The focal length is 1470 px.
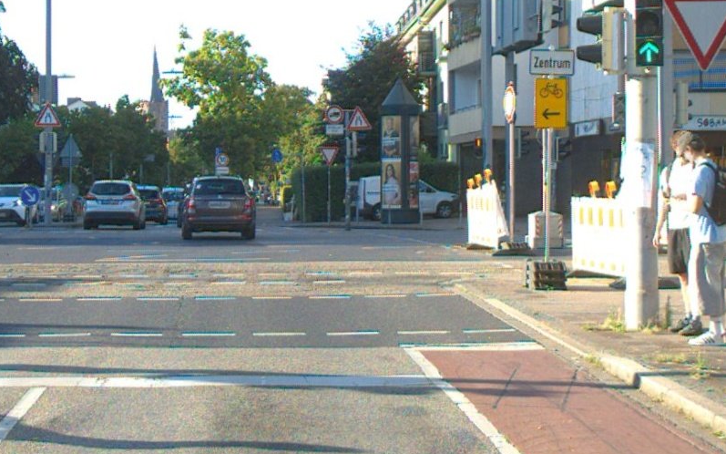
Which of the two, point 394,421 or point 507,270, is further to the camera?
point 507,270

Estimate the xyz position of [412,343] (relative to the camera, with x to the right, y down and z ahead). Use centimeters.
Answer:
(44, 101, 1359)

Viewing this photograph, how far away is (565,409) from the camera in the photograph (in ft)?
32.5

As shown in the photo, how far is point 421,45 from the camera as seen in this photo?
78.5m

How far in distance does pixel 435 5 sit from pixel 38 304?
195 feet

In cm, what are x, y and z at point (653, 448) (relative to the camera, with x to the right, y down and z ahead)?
(165, 120, 858)

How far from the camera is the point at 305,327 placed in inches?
584

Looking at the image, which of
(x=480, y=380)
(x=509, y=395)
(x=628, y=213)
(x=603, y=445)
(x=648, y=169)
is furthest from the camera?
(x=648, y=169)

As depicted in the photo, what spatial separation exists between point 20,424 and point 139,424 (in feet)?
2.48

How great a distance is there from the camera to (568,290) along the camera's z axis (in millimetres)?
18756

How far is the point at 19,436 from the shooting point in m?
8.66

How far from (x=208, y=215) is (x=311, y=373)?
22.6 metres

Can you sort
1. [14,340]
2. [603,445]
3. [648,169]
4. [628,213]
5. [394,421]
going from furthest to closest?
[648,169] → [628,213] → [14,340] → [394,421] → [603,445]

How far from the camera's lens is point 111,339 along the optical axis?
1372 centimetres

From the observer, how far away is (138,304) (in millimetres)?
17202

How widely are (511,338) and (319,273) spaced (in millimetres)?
8347

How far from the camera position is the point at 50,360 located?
12.0 metres

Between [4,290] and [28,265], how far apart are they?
4.60 m

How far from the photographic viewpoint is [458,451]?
8460 millimetres

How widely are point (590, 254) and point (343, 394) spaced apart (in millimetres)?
10974

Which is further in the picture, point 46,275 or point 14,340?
point 46,275

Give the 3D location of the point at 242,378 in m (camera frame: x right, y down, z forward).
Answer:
(-0.91, 1.09, 11.11)
